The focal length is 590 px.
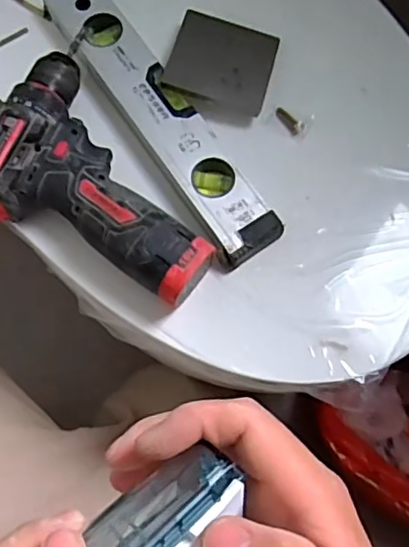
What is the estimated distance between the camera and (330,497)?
225 mm

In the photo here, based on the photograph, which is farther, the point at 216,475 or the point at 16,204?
the point at 16,204

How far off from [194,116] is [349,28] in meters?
0.167

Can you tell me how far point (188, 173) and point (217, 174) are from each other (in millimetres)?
25

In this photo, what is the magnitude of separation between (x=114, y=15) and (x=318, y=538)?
441 millimetres

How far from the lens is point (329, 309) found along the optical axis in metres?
0.452

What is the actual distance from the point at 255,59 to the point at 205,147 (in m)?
0.093

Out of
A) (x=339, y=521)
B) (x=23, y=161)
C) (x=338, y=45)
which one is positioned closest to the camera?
(x=339, y=521)

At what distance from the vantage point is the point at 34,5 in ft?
1.721

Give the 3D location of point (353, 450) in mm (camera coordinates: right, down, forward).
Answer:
(185, 221, 730)

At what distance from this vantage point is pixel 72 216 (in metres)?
0.427

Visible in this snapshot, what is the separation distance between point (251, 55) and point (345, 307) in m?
0.222

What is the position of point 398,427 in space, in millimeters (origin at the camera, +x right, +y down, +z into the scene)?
(256, 203, 773)

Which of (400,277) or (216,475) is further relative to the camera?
(400,277)

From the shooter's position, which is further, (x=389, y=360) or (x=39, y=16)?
(x=39, y=16)

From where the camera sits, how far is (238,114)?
488 millimetres

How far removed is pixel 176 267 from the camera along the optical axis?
15.89 inches

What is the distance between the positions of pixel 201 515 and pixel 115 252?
0.230 meters

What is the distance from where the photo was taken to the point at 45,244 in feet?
1.522

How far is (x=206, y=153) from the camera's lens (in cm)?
46.4

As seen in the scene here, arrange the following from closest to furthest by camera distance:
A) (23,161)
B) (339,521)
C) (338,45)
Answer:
(339,521)
(23,161)
(338,45)

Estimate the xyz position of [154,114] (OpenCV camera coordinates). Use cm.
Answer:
(-4.0, -12.8, 47.4)

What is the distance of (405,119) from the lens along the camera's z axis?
50.6 cm
